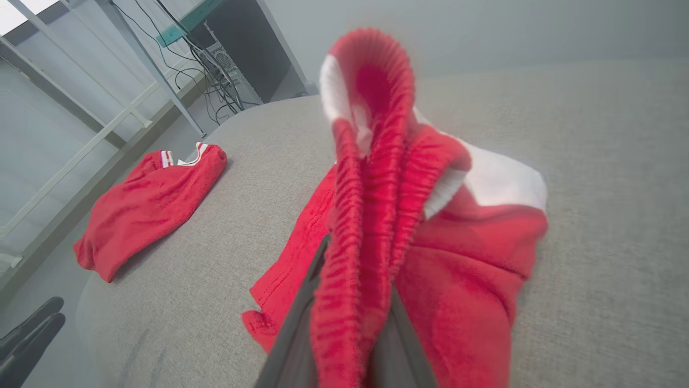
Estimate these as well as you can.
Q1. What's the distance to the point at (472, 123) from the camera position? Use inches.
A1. Depth: 9.8 in.

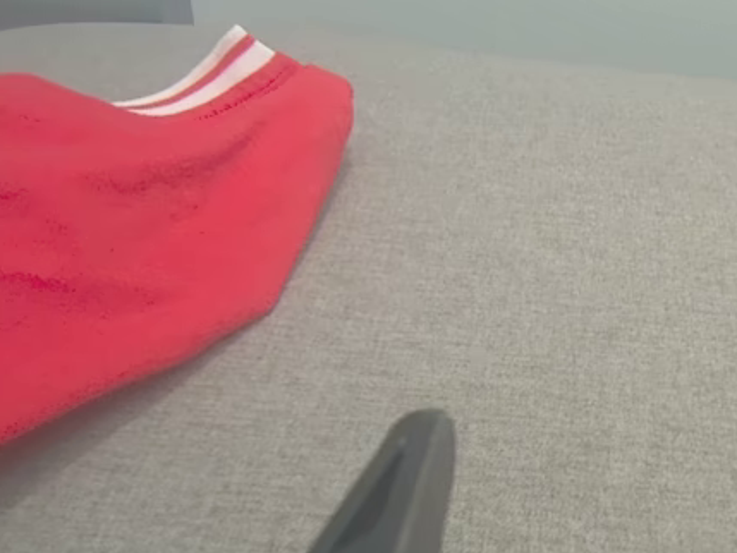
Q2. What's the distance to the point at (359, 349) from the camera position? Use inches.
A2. Depth: 9.5 in.

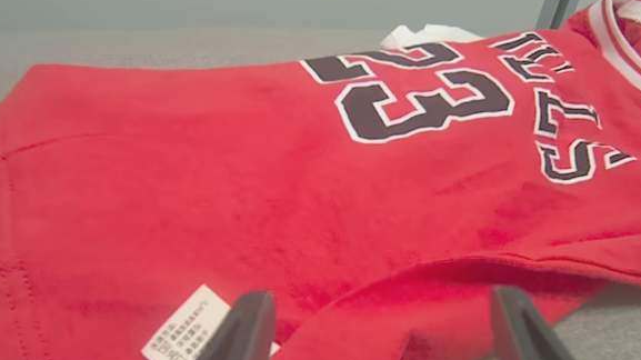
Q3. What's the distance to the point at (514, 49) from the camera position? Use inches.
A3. Depth: 12.0 in.

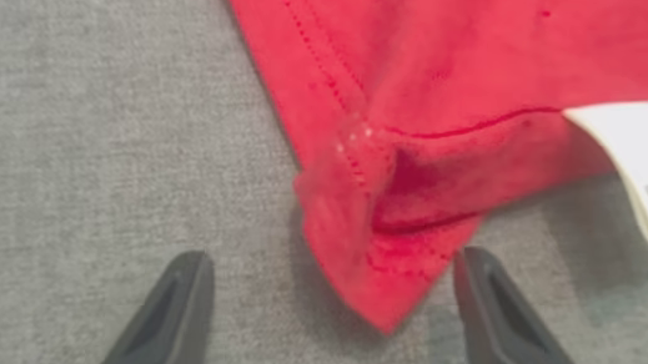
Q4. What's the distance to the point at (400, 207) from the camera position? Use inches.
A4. Depth: 4.6 in.

